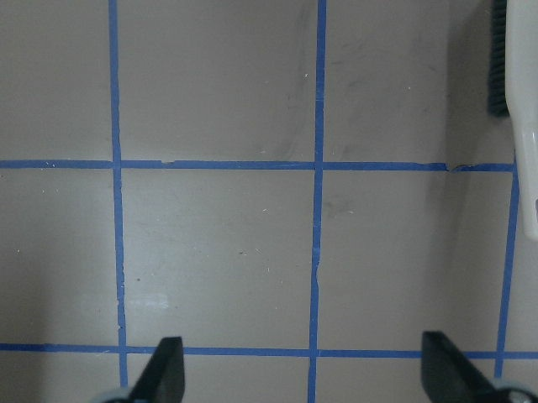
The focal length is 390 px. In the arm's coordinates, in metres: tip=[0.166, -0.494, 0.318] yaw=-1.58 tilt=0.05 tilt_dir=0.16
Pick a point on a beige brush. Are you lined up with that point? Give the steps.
Beige brush: at (521, 109)
Spot straight below the gripper: (285, 235)
Offset right in the picture ≈ 0.249 m
Offset up in the picture ≈ 0.136 m
Picture right, in the arm's axes = (cos(yaw), sin(yaw)) = (cos(-1.58), sin(-1.58)) = (-0.009, -1.000)
Picture up, in the arm's axes = (-sin(yaw), cos(yaw)) = (1.000, -0.009)
Move = offset right × picture right + offset up × picture up = 0.249 × (-0.009, -1.000) + 0.136 × (1.000, -0.009) = (0.134, -0.250) m
Target = tip + move = (0.166, -0.494) + (0.134, -0.250) = (0.300, -0.744) m
Length of the move = √(0.134² + (-0.250)²) = 0.284 m
Lined up (within 0.02 m)? 0.284 ≥ 0.02, so no
